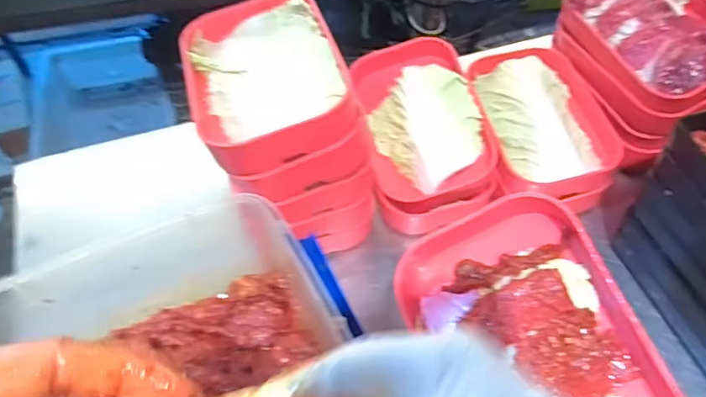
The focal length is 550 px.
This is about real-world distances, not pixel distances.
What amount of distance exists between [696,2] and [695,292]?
314 mm

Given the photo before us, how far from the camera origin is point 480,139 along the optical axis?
534mm

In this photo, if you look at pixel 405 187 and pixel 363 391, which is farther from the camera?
pixel 405 187

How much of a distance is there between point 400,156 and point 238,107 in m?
0.181

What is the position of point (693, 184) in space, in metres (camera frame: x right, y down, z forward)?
(0.265, -0.011, 0.398)

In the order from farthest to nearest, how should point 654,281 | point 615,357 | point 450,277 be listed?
point 654,281 > point 450,277 > point 615,357

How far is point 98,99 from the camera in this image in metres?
1.755

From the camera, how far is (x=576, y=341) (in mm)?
304

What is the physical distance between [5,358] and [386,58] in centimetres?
50.7

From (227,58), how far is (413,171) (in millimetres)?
203

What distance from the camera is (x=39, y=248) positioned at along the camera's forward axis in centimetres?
59.2

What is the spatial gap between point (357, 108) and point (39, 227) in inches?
14.62

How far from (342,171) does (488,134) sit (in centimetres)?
16.6

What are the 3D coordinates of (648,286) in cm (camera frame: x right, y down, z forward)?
(28.4, 8.4, 49.3)

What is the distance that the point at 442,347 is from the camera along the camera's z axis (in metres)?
0.203

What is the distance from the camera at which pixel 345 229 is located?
53.2cm

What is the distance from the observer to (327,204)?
479 mm

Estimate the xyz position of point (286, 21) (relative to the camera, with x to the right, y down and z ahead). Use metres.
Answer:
(-0.059, -0.165, 0.525)

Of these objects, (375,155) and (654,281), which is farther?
(375,155)

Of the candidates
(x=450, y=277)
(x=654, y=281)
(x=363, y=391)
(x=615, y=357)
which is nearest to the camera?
(x=363, y=391)

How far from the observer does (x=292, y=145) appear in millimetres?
428

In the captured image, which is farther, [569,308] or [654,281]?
[654,281]

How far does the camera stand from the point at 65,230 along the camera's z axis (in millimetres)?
609
